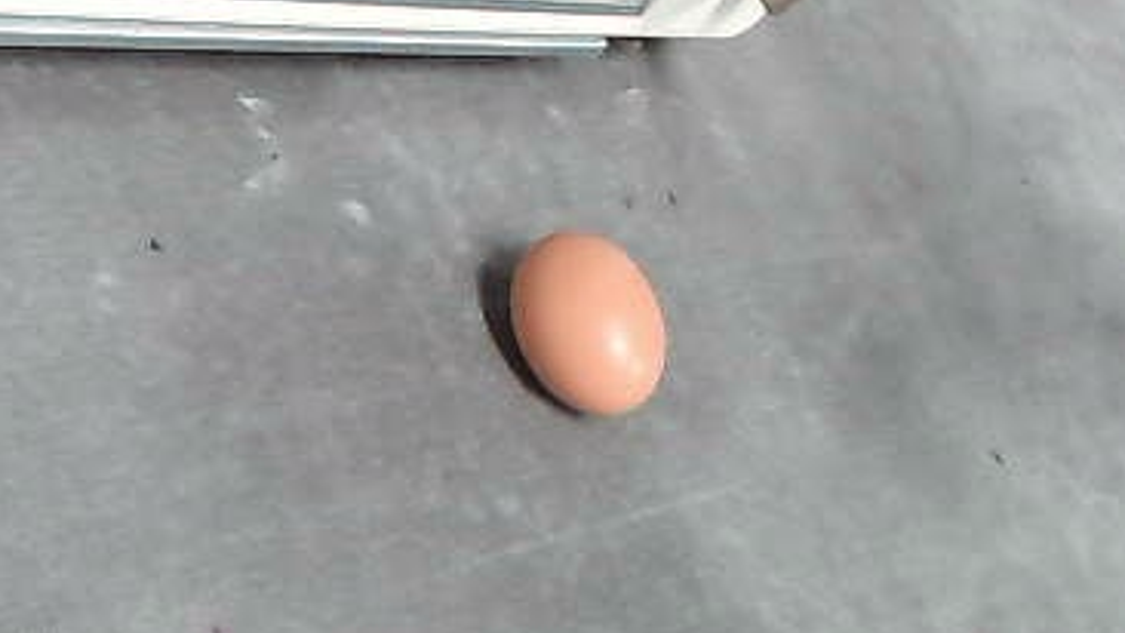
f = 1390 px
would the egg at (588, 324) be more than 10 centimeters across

No.

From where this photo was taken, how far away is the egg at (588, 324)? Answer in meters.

0.417 meters.

